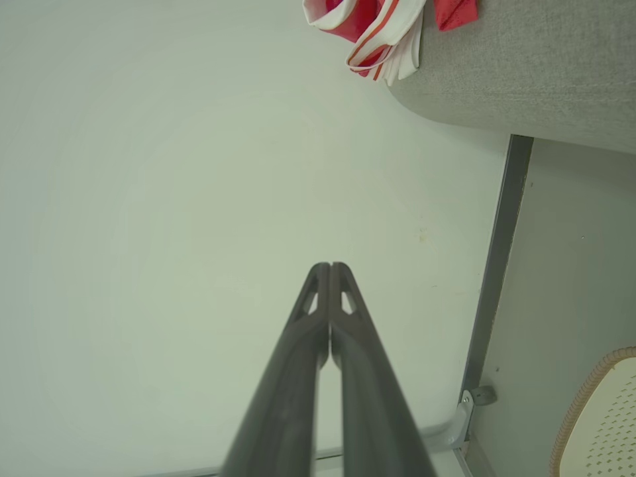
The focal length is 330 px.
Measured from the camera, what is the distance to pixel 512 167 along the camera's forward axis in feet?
2.030

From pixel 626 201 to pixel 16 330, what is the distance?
1084 millimetres

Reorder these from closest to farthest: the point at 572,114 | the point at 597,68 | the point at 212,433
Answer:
1. the point at 597,68
2. the point at 572,114
3. the point at 212,433

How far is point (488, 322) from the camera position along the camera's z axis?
771 millimetres

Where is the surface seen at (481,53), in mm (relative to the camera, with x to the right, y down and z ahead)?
(110, -125, 216)

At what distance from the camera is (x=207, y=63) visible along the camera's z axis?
515 mm

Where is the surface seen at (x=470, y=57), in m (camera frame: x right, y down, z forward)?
(0.108, -0.129, 0.230)

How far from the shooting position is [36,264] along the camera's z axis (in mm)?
596

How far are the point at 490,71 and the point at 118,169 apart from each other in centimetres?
55.8

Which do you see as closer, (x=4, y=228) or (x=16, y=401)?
(x=4, y=228)

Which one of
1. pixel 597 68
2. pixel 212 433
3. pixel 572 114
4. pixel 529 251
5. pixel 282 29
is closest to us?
pixel 597 68

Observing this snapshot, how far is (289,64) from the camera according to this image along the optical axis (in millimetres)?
524

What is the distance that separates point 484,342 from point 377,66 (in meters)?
0.738

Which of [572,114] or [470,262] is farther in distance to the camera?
[470,262]

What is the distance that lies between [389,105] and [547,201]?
351mm

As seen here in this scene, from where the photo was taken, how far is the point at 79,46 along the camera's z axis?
0.486 metres

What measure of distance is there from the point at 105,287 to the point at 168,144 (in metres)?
0.302

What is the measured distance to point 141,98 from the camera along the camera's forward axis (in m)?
0.523

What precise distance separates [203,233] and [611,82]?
594mm

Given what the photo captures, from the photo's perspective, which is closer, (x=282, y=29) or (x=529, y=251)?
(x=282, y=29)

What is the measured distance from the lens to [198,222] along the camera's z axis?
0.609m

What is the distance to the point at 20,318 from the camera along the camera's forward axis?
0.632 meters

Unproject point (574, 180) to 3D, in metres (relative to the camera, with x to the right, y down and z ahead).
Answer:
(0.438, -0.101, 0.521)
